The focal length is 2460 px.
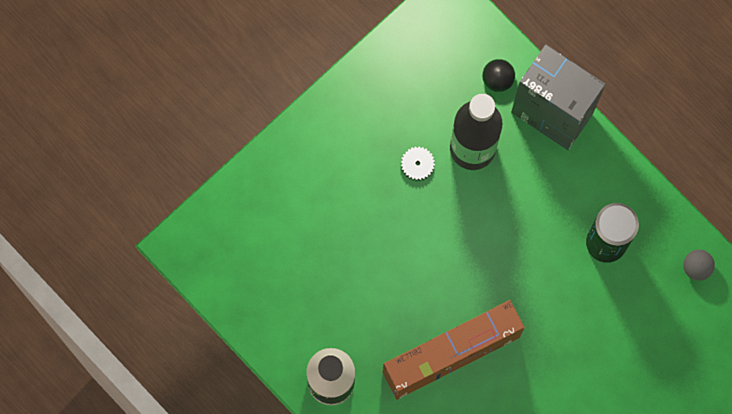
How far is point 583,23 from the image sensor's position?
12.581ft

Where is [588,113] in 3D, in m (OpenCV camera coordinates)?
(0.277, -0.117, 3.069)

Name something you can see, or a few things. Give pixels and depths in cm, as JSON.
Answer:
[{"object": "box", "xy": [557, 97], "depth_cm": 301.8}, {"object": "gear", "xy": [414, 159], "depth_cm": 315.9}]

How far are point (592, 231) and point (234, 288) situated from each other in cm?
46.2

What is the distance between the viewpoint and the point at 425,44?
10.505 ft

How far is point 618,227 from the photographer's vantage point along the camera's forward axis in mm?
3021

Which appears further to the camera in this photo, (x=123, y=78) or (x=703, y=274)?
(x=123, y=78)

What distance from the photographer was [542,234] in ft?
10.350

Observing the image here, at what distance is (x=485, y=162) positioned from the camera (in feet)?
10.306

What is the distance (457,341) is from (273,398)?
739 mm

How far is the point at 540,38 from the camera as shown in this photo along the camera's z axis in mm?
3830

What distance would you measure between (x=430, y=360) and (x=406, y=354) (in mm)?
31

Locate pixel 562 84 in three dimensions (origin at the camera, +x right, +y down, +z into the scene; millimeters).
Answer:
(241, -150, 3021)

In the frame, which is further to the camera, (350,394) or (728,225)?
(728,225)

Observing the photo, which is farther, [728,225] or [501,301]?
[728,225]

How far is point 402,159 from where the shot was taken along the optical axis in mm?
3162

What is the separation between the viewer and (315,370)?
2.999 meters

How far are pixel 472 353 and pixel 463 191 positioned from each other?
9.43 inches
